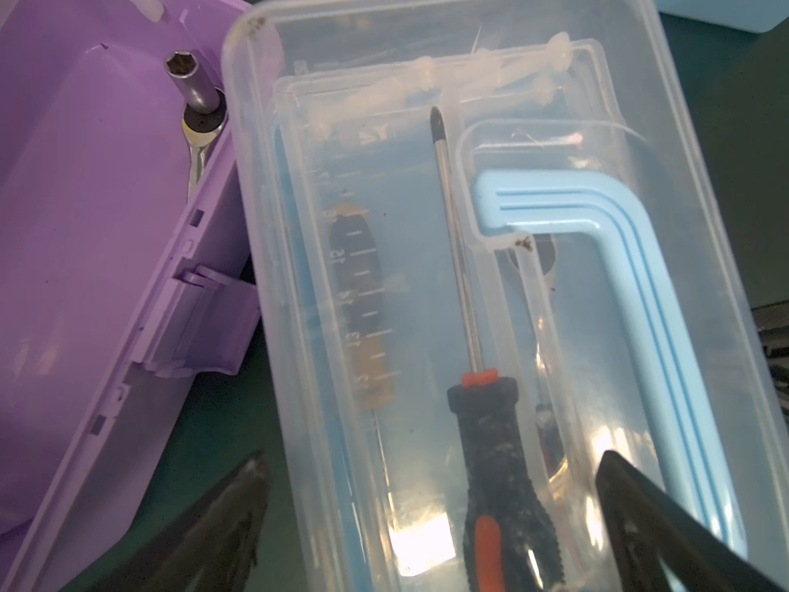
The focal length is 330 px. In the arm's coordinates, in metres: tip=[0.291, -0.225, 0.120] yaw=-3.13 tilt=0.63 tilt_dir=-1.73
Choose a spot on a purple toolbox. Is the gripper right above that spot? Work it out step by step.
Purple toolbox: pixel (106, 303)
Spot straight below the gripper: (411, 407)
Error right in the picture ≈ -0.177 m
Error up in the picture ≈ 0.057 m
Picture right, in the arm's axes = (cos(yaw), sin(yaw)) = (cos(-3.13), sin(-3.13)) = (-1.000, -0.012)
Picture up, in the arm's axes = (-sin(yaw), cos(yaw)) = (0.012, -1.000)
Move = error right × picture right + error up × picture up = -0.177 × (-1.000, -0.012) + 0.057 × (0.012, -1.000) = (0.178, -0.055) m
New position = tip + move = (0.291, -0.225) + (0.178, -0.055) = (0.469, -0.280) m
Distance to move = √(0.178² + (-0.055)²) = 0.186 m
Lined up (within 0.02 m)? 0.186 ≥ 0.02, so no
